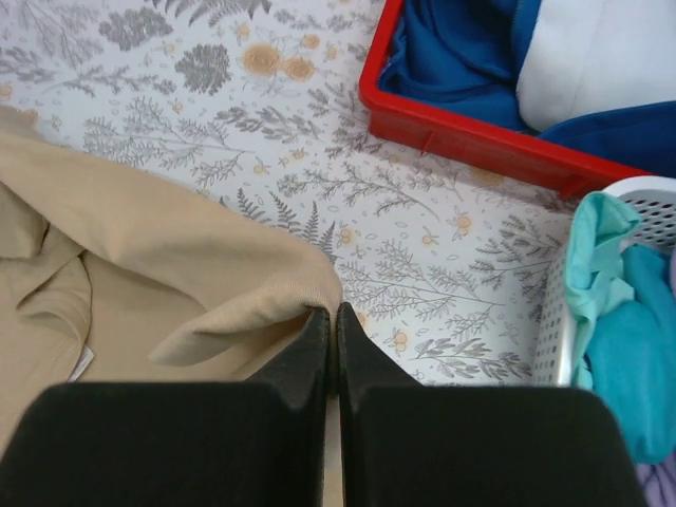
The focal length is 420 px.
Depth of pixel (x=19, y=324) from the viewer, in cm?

I'd say 35.2 cm.

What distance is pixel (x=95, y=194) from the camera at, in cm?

Estimated at 30.7 cm.

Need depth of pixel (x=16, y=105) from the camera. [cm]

40.5 cm from the camera.

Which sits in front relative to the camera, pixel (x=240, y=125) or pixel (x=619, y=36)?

That would be pixel (x=619, y=36).

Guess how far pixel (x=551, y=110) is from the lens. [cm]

36.7 cm from the camera.

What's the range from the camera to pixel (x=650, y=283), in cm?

Roughly 35.4 cm.

